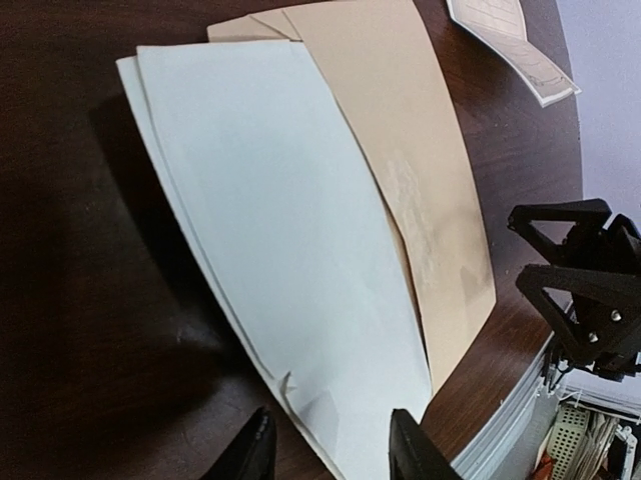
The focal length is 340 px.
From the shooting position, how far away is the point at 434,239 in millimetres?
172

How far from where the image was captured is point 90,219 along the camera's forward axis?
75mm

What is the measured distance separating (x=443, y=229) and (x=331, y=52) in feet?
0.356

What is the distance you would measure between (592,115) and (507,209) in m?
0.492

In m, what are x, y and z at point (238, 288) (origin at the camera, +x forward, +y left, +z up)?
(0.083, 0.023, -0.010)

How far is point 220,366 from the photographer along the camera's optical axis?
0.104 meters

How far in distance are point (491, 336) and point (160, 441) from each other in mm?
244

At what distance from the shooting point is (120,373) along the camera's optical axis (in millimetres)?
83

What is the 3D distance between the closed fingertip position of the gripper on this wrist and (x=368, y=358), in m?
0.044

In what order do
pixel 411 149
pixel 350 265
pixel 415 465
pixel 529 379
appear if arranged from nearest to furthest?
pixel 415 465
pixel 350 265
pixel 411 149
pixel 529 379

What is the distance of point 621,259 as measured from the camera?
0.163 m

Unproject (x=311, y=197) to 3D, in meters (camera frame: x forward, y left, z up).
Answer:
(0.110, 0.006, 0.017)

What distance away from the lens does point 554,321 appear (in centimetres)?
16.6

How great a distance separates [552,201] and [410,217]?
0.295m

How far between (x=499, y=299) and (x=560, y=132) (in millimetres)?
293

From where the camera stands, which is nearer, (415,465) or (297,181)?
(415,465)

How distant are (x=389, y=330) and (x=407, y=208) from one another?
0.186 feet

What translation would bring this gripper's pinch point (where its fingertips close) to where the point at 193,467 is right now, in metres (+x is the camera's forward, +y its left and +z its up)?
(0.005, 0.050, -0.026)

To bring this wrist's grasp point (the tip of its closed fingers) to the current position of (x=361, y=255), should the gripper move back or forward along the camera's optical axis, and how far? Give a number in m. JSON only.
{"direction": "forward", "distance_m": 0.038}

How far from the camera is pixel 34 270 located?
6.6cm

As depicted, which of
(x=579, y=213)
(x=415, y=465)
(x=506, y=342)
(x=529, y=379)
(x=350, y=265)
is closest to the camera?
(x=415, y=465)

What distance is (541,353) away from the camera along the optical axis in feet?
1.274

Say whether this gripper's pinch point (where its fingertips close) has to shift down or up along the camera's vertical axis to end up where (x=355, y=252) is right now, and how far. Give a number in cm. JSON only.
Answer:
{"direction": "up", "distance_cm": 5.2}

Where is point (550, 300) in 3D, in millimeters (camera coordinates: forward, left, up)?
(165, -128, -29)

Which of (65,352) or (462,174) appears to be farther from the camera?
(462,174)

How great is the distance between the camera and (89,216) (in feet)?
0.245

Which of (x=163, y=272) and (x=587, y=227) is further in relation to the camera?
(x=587, y=227)
